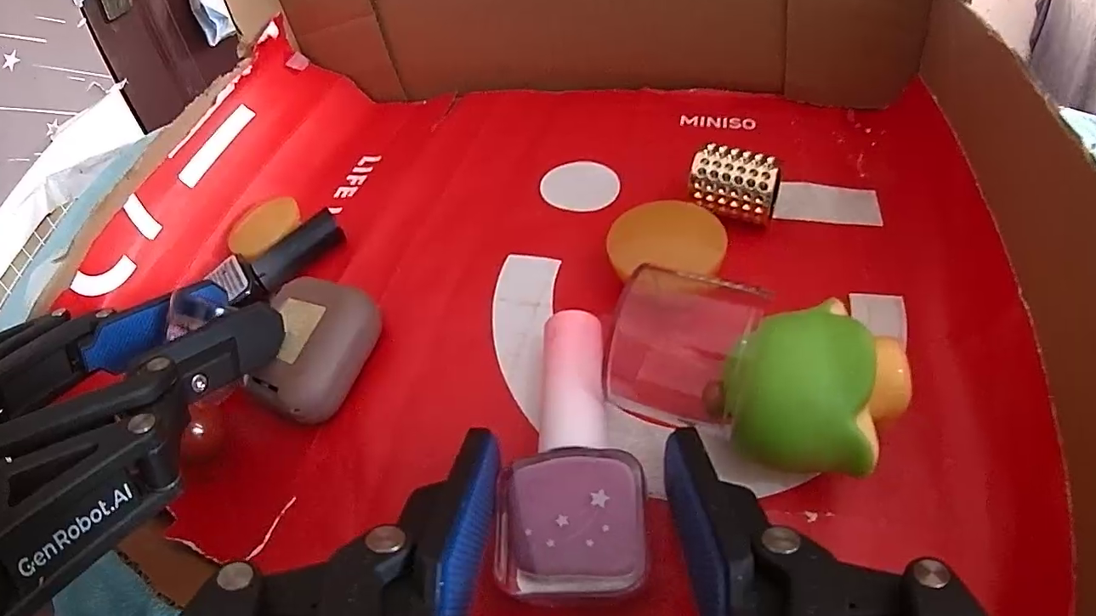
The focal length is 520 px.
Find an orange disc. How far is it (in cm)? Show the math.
Position in the image: (679, 236)
Opposite edges: (606, 242), (727, 236)
Span in pixels = √((727 − 606)² + (242 − 236)²) = 121 px
True span ≈ 3.8 cm
Distance = focal length × true span / span in pixels = 520 × 3.8 / 121 = 16.3 cm
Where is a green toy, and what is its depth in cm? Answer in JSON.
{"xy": [812, 386], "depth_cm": 10.2}
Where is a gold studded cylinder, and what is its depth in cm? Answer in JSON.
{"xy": [731, 182], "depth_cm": 16.9}
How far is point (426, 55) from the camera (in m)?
0.256
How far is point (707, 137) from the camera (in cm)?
21.9
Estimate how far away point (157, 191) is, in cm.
19.2
